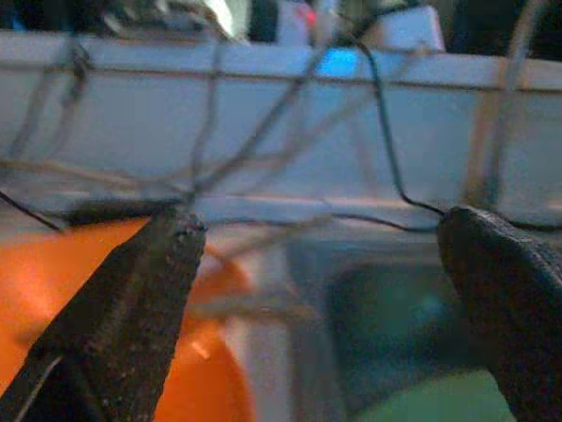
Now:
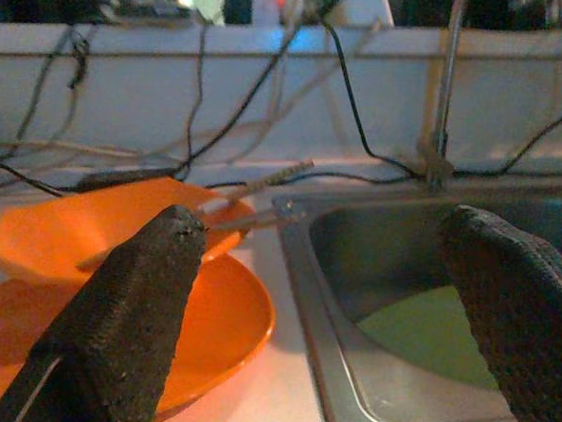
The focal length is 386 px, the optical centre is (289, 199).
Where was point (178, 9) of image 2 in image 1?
[194, 23]
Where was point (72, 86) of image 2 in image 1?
[69, 102]
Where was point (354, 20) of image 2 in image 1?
[395, 42]
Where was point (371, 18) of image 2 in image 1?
[415, 41]
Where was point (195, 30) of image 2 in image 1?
[210, 47]
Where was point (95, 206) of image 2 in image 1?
[59, 252]
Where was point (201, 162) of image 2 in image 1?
[207, 194]
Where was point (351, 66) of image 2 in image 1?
[387, 95]
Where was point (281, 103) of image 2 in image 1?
[303, 133]
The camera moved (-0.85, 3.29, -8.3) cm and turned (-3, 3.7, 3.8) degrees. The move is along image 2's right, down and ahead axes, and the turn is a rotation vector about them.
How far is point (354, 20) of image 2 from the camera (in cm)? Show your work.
Same point in image 1: (395, 42)
Lens distortion: small
Without the rotation = (395, 42) rotated by (3, -3.7, -3.8) degrees = (359, 14)
Shift in y = 14 - 20 = -6 px, too small to triangulate
Estimated depth: about 53.3 cm
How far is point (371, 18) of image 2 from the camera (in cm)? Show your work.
Same point in image 1: (415, 41)
Lens distortion: small
Without the rotation = (415, 41) rotated by (3, -3.7, -3.8) degrees = (379, 13)
Shift in x = 379 - 371 = 8 px, too small to triangulate
Estimated depth: about 52.9 cm
